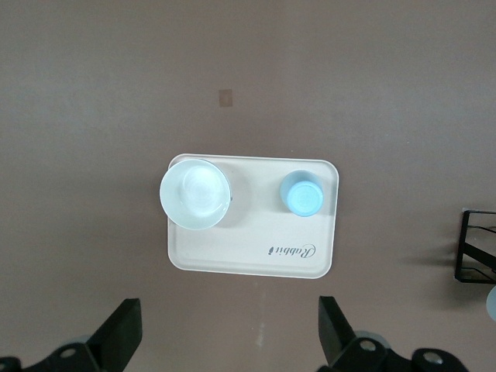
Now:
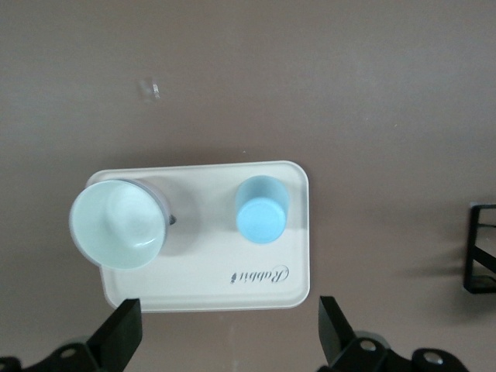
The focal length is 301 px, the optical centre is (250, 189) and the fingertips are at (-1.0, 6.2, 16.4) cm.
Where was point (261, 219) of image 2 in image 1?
[306, 196]
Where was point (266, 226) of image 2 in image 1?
[309, 202]
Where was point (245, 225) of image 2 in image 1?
[293, 199]
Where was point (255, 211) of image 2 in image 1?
[302, 189]
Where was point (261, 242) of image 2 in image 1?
[303, 215]
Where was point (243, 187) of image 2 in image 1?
[289, 177]
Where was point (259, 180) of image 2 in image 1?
[301, 172]
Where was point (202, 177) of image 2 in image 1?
[258, 167]
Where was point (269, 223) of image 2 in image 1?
[311, 200]
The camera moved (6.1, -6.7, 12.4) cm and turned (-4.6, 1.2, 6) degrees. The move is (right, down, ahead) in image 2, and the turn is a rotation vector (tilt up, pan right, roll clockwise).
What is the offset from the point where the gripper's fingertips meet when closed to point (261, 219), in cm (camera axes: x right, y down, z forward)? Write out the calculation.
Same point in image 1: (306, 196)
Lens distortion: small
Corrected for the turn = (306, 196) rotated by (4.6, -1.2, -6) degrees = (299, 166)
Shift in y = 166 - 219 = -53 px
Pixels from centre = 166 - 189 = -23 px
Depth = (focal length * move down - pixels from centre * move ahead) / shift = (301 * (-6.7) - (-23) * 12.4) / (-53) = (-2016.7 - (-285.2)) / (-53) = -1731.5 / (-53) = 32.7 cm
Right of the camera = (x - centre x) * depth / focal length = (261 - 250) * 32.7 / 301 = 1.2 cm
Down from the camera = (y - centre y) * depth / focal length = (219 - 189) * 32.7 / 301 = 3.3 cm
Offset = (right, down, depth) - fingertips = (1.2, 3.3, 32.7) - (-1.0, 6.2, 16.4) = (2.2, -2.9, 16.3) cm
Between the fingers? no
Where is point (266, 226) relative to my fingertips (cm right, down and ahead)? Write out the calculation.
Same point in image 1: (309, 202)
Lens distortion: small
Corrected for the turn = (309, 202) rotated by (4.6, -1.2, -6) degrees = (302, 172)
Shift in y = 172 - 226 = -54 px
Pixels from centre = 172 - 189 = -17 px
Depth = (focal length * move down - pixels from centre * move ahead) / shift = (301 * (-6.7) - (-17) * 12.4) / (-54) = (-2016.7 - (-210.8)) / (-54) = -1805.9 / (-54) = 33.4 cm
Right of the camera = (x - centre x) * depth / focal length = (266 - 250) * 33.4 / 301 = 1.8 cm
Down from the camera = (y - centre y) * depth / focal length = (226 - 189) * 33.4 / 301 = 4.1 cm
Offset = (right, down, depth) - fingertips = (1.8, 4.1, 33.4) - (-1.0, 6.2, 16.4) = (2.8, -2.1, 17.0) cm
Between the fingers? no
